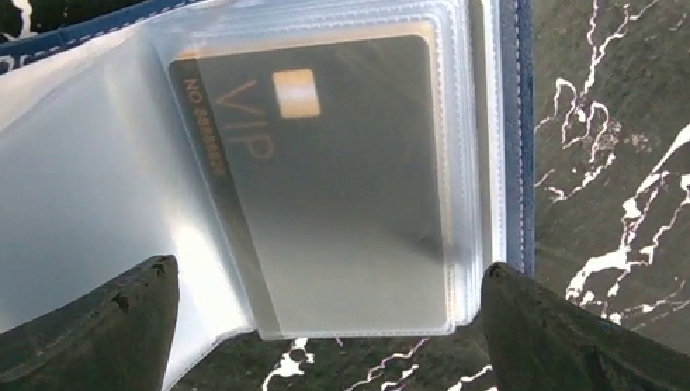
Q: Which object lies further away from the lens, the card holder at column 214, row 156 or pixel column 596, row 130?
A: pixel column 596, row 130
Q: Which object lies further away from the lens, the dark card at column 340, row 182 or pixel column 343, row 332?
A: pixel column 343, row 332
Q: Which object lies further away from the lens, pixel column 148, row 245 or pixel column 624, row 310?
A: pixel column 624, row 310
